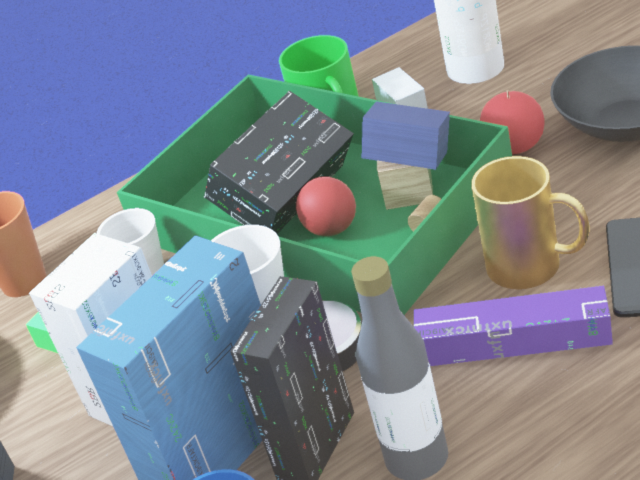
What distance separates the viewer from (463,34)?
1.555 m

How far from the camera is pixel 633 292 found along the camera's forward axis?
1229 mm

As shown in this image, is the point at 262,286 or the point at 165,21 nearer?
the point at 262,286

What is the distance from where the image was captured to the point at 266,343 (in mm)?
1039

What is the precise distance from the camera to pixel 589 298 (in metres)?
1.192

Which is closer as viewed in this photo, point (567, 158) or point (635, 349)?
point (635, 349)

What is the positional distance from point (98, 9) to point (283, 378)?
275.3 cm

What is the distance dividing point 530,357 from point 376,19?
213.0 centimetres

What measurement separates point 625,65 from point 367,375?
655 mm

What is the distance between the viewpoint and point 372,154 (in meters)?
1.390

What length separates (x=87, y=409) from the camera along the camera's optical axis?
1.262m

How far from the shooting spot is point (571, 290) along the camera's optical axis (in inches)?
47.47

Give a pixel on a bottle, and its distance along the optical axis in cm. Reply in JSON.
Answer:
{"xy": [397, 378], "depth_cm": 103.3}

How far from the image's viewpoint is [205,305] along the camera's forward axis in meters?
1.073

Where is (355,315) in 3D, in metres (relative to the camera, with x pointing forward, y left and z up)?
(1.251, -0.036, -0.077)

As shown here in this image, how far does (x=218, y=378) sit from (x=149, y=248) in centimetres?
30.0

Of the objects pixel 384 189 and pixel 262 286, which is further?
pixel 384 189

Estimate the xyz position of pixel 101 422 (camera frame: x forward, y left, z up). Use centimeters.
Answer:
(126.0, 22.4, -18.7)
